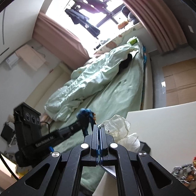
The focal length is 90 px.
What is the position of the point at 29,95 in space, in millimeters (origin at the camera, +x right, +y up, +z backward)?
(-1615, 86, -1752)

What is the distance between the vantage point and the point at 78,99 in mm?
905

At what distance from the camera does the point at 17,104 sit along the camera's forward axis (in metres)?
1.535

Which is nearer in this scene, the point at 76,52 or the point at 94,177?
the point at 94,177

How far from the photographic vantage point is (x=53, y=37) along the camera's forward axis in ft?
5.384

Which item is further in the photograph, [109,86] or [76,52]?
[76,52]

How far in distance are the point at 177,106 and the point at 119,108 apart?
0.269 metres

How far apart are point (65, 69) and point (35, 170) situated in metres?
2.635

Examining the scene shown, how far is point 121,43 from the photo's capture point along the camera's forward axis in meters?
1.437

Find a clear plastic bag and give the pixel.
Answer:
(117, 125)

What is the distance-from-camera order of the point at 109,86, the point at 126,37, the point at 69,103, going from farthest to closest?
the point at 126,37
the point at 69,103
the point at 109,86

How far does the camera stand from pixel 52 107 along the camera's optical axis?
1202 millimetres

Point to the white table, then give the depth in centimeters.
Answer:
[171,125], 19.6 centimeters

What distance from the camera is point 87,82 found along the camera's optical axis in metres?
0.804

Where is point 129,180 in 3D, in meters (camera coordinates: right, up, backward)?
(0.020, -0.050, -0.037)

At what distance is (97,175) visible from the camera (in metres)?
0.244

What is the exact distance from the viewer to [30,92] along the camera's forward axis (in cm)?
177.9

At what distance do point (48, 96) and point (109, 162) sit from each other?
2.284 m

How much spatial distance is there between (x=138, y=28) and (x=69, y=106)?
1545 millimetres
